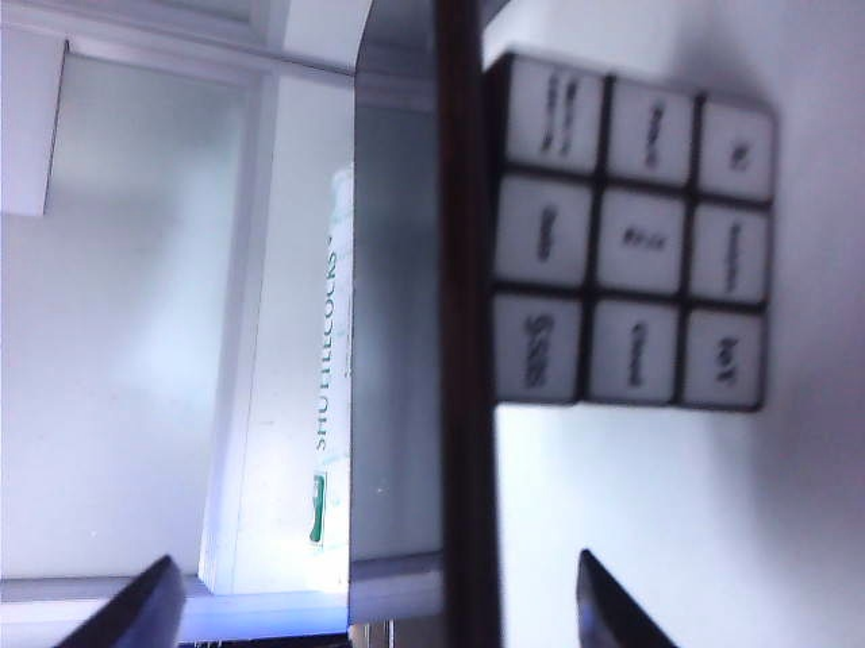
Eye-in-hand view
The along-axis distance from the fingertips to the phone at (466, 339) works out to 1.1 cm.
The lateral correction needed for the phone at (466, 339) is to the right.
